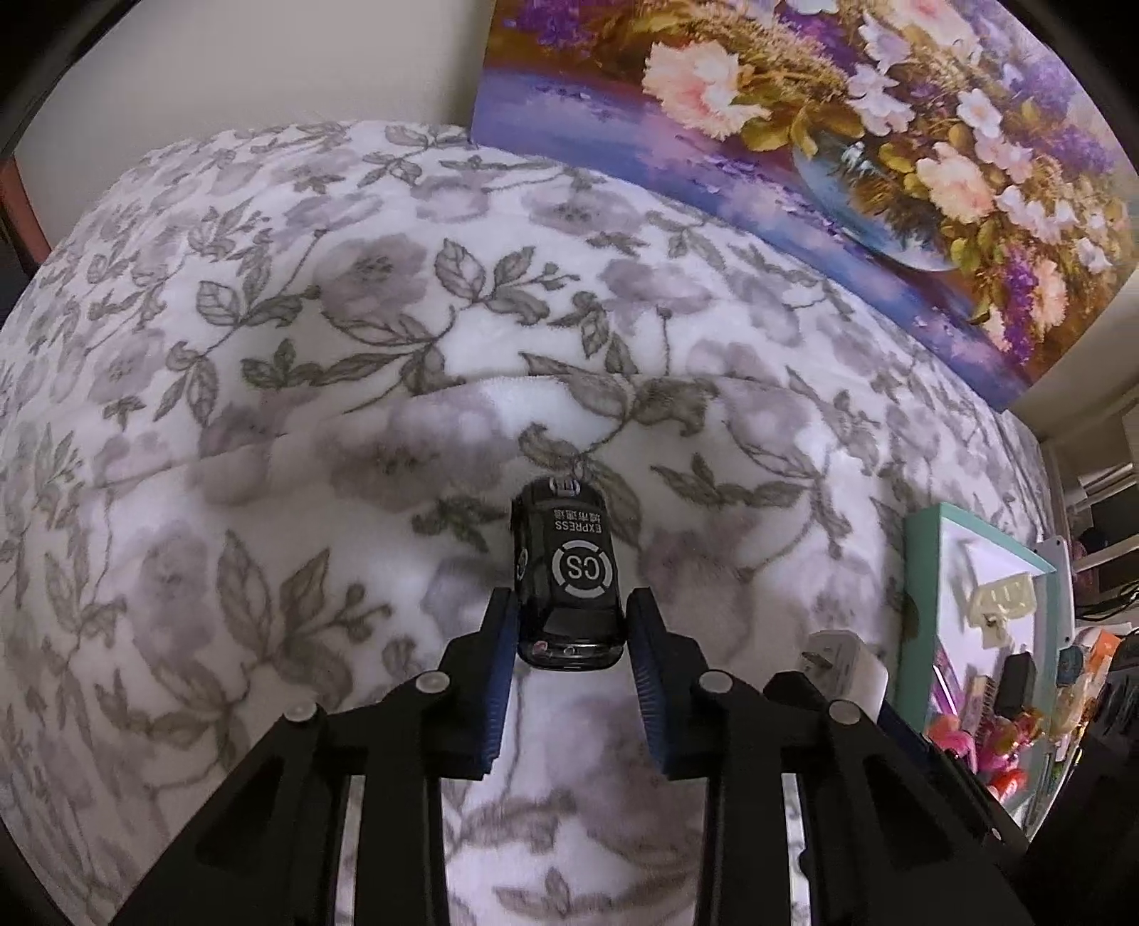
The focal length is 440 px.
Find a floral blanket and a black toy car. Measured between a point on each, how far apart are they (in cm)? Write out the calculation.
Floral blanket: at (285, 428), depth ≈ 16.1 cm
Black toy car: at (568, 570), depth ≈ 12.3 cm
Offset in the image plane ≈ 13.3 cm
Depth offset = 16.1 − 12.3 = 3.8 cm
Straight-line distance = √(offset in the image plane² + depth offset²) = √(13.3² + 3.8²) = 13.8 cm
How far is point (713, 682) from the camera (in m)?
0.07
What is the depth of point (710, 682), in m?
0.08
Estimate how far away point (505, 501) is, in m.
0.17
